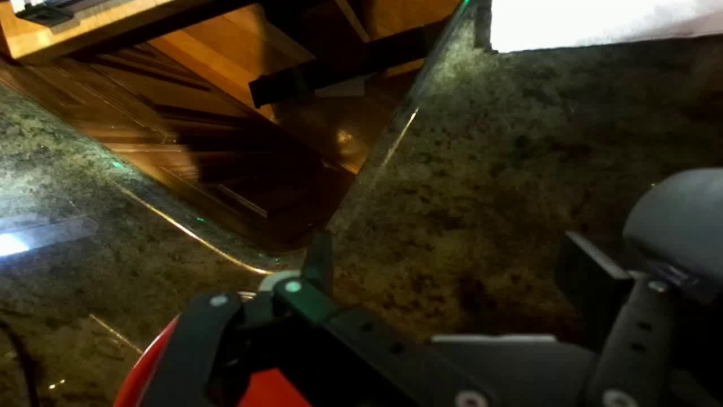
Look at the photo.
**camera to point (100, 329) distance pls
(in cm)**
36.5 cm

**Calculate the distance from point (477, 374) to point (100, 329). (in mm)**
386 mm

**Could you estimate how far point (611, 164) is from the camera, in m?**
0.281 m

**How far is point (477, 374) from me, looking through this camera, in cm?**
8.5 cm

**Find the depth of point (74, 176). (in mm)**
350 mm

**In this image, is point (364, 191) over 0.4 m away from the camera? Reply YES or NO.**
NO

